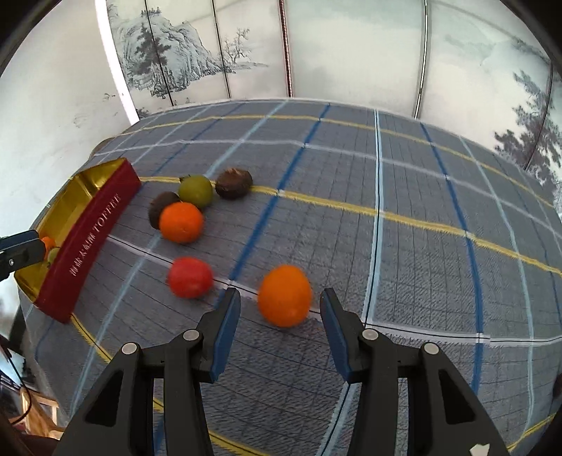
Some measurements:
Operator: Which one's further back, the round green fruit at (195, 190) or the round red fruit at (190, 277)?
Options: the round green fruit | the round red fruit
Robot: the round green fruit
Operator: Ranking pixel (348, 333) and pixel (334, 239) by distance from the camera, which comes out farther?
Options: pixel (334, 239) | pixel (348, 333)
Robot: pixel (334, 239)
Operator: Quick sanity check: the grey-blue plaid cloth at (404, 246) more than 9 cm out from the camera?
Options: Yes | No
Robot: Yes
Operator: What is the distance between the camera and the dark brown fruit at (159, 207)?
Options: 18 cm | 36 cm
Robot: 18 cm
